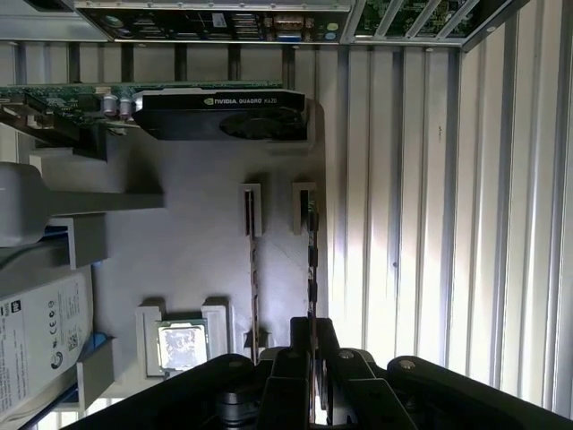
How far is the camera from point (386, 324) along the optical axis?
0.265m

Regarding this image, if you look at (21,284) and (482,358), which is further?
(482,358)

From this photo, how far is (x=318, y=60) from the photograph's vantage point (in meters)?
0.249

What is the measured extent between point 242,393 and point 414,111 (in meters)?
0.223

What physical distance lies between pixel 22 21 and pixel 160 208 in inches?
6.18

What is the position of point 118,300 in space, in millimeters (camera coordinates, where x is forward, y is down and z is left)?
(258, 60, 124)

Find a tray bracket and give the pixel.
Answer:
(303, 209)

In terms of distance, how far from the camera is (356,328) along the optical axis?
0.868ft

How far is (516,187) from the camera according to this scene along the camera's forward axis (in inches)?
10.12

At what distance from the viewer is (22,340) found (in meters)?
0.191

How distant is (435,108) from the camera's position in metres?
0.252

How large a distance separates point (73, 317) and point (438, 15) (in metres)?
0.294

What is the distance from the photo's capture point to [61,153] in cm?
21.8

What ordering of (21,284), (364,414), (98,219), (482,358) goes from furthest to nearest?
(482,358) → (98,219) → (21,284) → (364,414)

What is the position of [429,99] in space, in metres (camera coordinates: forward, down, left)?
(0.251, -0.085, -0.101)

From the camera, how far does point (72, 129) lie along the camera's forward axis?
217 mm

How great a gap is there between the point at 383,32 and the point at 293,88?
68mm

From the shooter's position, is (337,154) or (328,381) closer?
(328,381)
